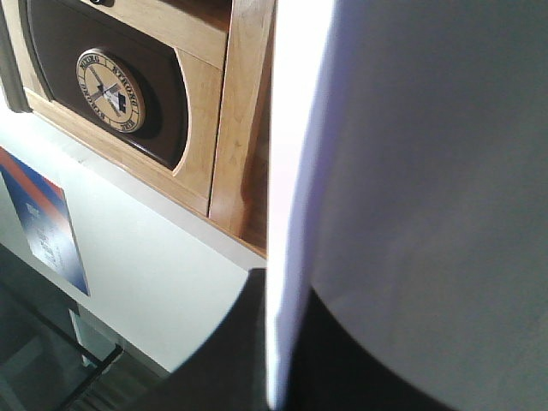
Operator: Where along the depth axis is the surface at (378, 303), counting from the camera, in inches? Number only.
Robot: 15.6
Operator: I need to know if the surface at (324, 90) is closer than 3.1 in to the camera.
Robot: No
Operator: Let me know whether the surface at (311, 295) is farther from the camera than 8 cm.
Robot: Yes
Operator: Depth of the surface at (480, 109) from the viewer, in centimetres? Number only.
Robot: 30.6
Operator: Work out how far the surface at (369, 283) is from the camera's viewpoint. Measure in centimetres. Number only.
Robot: 38.9
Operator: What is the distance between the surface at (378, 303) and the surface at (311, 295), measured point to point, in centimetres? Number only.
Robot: 32.2
